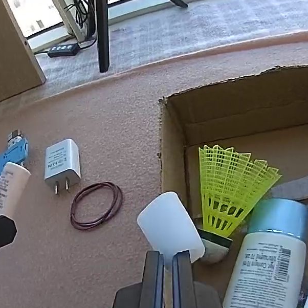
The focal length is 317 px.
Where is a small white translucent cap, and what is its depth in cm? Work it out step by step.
Location: (169, 225)
Edge pixels: (149, 244), (191, 220)
Apparent size = sqrt((191 - 149)^2 + (244 - 220)^2) = 48 px
Actual size ≈ 1.9 cm
Distance from the camera = focal length * actual size / apparent size = 317 * 1.9 / 48 = 12.5 cm
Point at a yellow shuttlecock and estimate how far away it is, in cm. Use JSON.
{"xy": [229, 189], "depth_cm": 22.3}
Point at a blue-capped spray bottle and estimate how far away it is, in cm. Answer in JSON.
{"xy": [270, 263], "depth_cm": 18.8}
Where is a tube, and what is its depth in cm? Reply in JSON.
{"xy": [4, 189], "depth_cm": 19.7}
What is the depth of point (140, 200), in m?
0.29
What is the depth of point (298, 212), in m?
0.20
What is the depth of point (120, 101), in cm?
37.8
